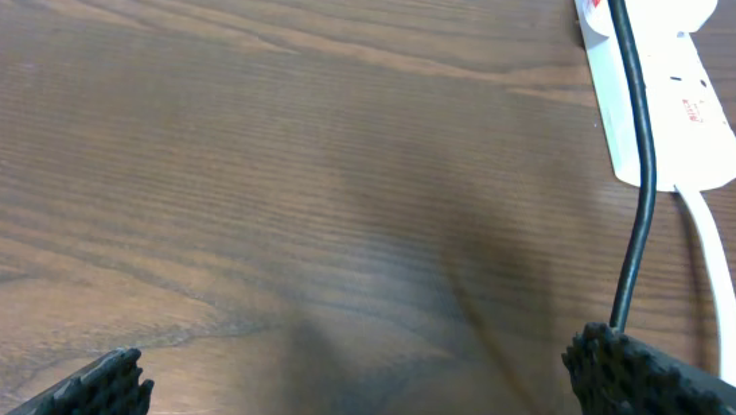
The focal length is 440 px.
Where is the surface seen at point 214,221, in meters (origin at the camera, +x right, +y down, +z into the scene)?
(-0.076, 0.007, 0.210)

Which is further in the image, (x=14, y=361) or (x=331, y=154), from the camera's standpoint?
(x=331, y=154)

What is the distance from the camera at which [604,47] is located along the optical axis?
29.9 centimetres

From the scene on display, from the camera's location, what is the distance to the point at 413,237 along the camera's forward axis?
0.721 ft

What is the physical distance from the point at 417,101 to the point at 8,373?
244mm

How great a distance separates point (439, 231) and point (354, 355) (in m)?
0.08

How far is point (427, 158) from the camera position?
0.820 feet

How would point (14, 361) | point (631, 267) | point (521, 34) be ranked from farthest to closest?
point (521, 34)
point (631, 267)
point (14, 361)

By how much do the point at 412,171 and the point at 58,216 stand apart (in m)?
0.18

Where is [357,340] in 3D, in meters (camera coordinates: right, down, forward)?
(-0.005, 0.057, 0.188)

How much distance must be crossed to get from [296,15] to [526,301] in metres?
0.24

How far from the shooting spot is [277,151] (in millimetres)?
239

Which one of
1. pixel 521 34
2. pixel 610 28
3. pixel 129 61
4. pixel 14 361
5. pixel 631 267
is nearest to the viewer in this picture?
pixel 14 361

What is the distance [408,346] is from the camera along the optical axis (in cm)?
18.9

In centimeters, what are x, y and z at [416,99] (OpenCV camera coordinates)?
(3.0, -6.7, 27.5)

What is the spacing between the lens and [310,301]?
0.20m

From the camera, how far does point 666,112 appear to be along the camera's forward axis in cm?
25.6

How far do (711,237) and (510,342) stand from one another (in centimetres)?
12.0

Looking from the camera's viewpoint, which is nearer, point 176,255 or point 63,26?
point 176,255

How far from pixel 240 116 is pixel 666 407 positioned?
9.17 inches

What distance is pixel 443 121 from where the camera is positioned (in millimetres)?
268

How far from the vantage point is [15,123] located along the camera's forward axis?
22.7 cm

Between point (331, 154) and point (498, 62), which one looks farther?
point (498, 62)
